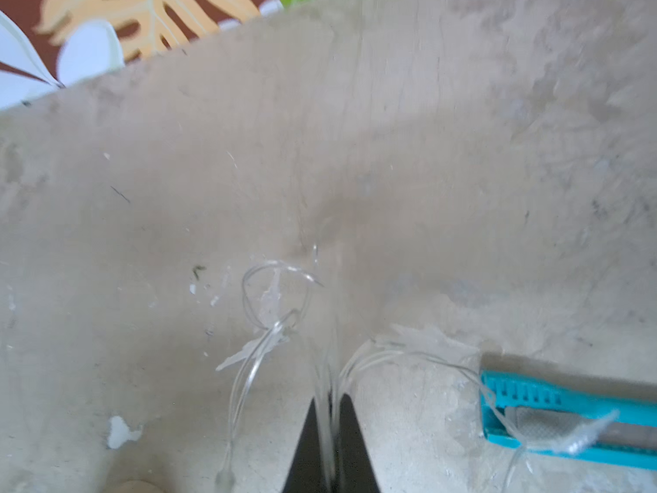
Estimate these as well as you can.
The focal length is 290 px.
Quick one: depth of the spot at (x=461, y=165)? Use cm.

20.1 cm.

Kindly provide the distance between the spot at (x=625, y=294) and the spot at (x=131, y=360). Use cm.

33.2 cm.

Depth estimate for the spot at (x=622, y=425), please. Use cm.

14.7 cm.

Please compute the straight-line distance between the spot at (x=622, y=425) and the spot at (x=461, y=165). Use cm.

15.7 cm.

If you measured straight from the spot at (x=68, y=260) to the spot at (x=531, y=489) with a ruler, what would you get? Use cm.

37.9 cm.

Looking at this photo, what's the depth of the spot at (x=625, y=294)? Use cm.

16.4 cm.

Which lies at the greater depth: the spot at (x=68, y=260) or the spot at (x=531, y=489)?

The spot at (x=68, y=260).

